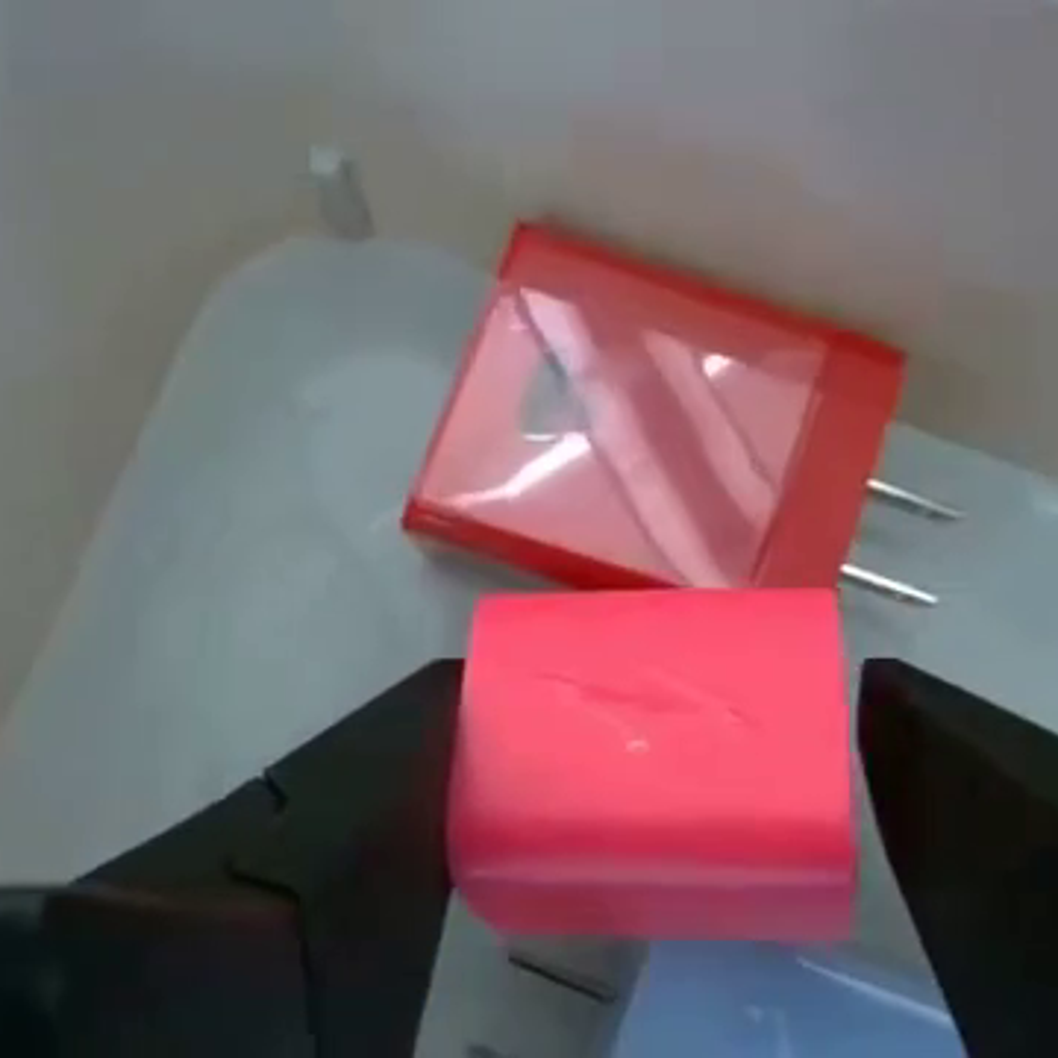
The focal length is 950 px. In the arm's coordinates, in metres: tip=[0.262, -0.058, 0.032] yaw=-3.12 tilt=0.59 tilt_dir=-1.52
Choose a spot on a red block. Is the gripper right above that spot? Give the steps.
Red block: at (653, 762)
Where the gripper would land: (664, 694)
Offset right in the picture ~ -0.002 m
Offset up in the picture ~ -0.007 m
Picture right, in the arm's axes = (cos(yaw), sin(yaw)) = (cos(-3.12), sin(-3.12)) = (-1.000, -0.022)
Picture up, in the arm's axes = (-sin(yaw), cos(yaw)) = (0.022, -1.000)
Move = offset right * picture right + offset up * picture up = -0.002 * (-1.000, -0.022) + (-0.007) * (0.022, -1.000) = (0.002, 0.007) m
New position = tip + move = (0.262, -0.058) + (0.002, 0.007) = (0.264, -0.051) m
Length of the move = sqrt(0.002**2 + 0.007**2) = 0.007 m
Lined up (within 0.02 m)? 0.007 < 0.02, so yes
